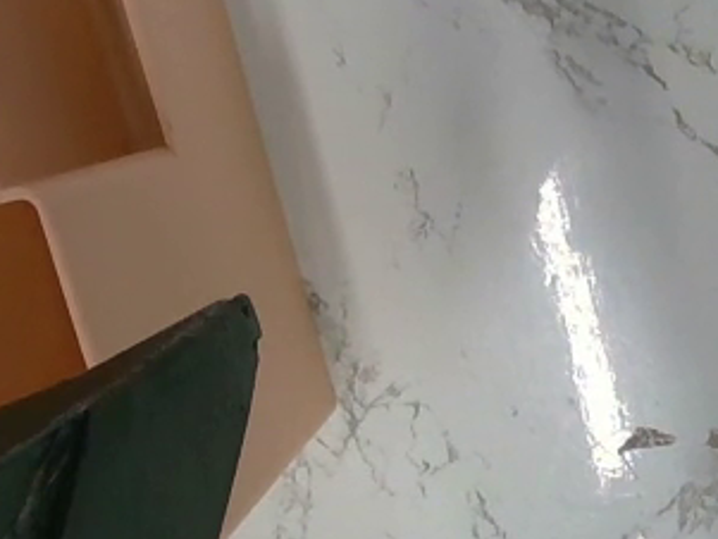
Estimate the distance from the camera to point (x=418, y=189). A rough figure will do.
Answer: ~0.24 m
Depth reading at point (x=545, y=270)? A rough figure will do.
Answer: ~0.24 m
What's the camera's distance to point (x=227, y=25)? A rough figure will do.
Answer: ~0.25 m
